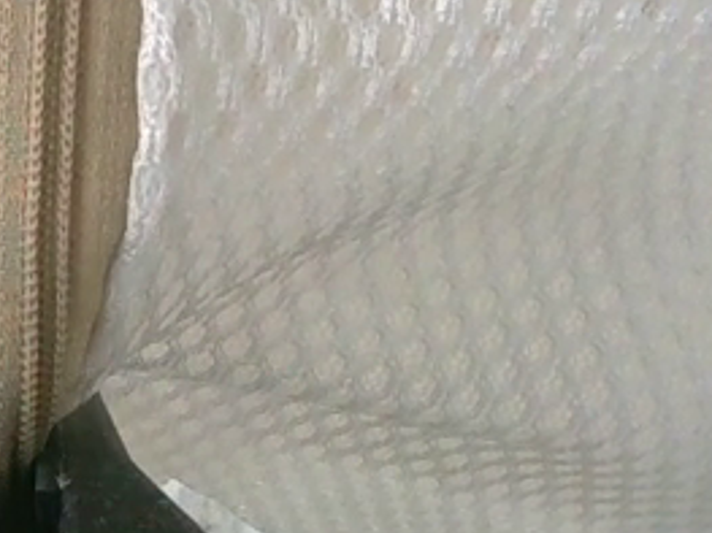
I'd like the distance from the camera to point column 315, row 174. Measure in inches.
Estimated at 4.8 inches.
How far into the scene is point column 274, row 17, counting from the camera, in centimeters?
11.6 centimeters.
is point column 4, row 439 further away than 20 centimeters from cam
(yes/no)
No
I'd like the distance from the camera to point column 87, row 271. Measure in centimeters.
The depth is 10.7 centimeters.
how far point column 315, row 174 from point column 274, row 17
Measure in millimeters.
17 millimeters
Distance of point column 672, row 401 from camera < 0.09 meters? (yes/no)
No
